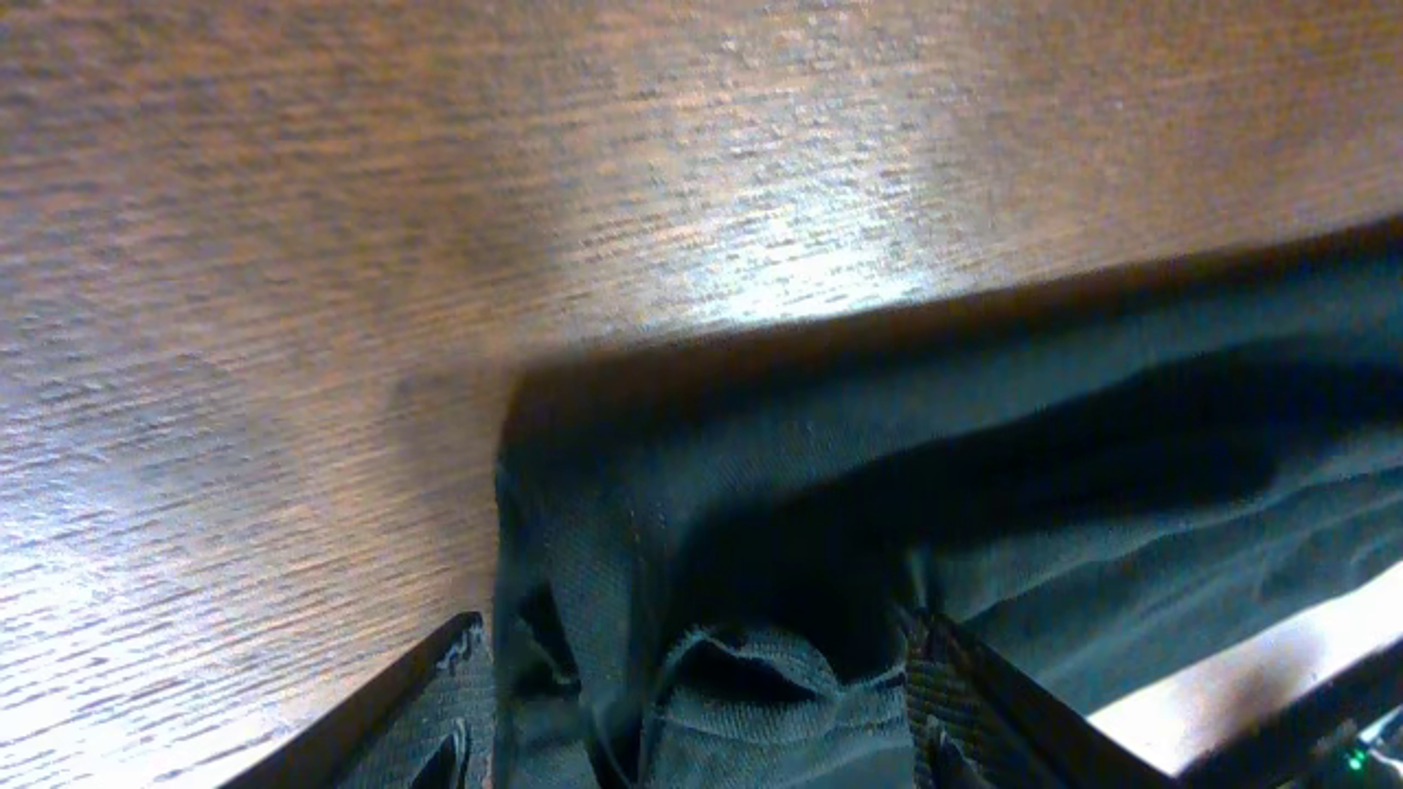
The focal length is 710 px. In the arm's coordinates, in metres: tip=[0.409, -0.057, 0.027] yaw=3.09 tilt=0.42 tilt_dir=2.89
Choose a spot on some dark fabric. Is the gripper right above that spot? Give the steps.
Dark fabric: at (1123, 467)
Going straight down, the gripper lands at: (633, 524)
Gap right in the picture ≈ 0.120 m
Gap up in the picture ≈ -0.022 m, after correcting for the viewing angle (in raw pixels, the point is above the landing spot)
Picture right, in the arm's axes = (cos(yaw), sin(yaw)) = (cos(3.09), sin(3.09)) = (-0.999, 0.052)
Picture up, in the arm's axes = (-sin(yaw), cos(yaw)) = (-0.052, -0.999)
Move = gap right × picture right + gap up × picture up = 0.120 × (-0.999, 0.052) + (-0.022) × (-0.052, -0.999) = (-0.119, 0.028) m
Goal = tip + move = (0.409, -0.057) + (-0.119, 0.028) = (0.290, -0.029) m
Distance to move = √((-0.119)² + 0.028²) = 0.122 m
Lined up (within 0.02 m)? 0.122 ≥ 0.02, so no
